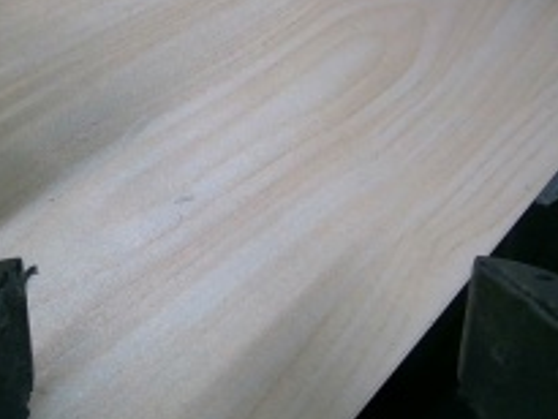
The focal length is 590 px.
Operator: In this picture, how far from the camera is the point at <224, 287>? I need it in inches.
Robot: approximately 4.9 inches
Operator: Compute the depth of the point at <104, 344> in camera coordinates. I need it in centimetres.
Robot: approximately 11.1 centimetres
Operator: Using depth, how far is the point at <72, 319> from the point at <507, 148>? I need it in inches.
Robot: approximately 5.0 inches
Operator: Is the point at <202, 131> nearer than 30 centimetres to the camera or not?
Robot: yes
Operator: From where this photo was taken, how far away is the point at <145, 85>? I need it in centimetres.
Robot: approximately 14.9 centimetres
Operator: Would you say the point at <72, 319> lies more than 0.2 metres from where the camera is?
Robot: no
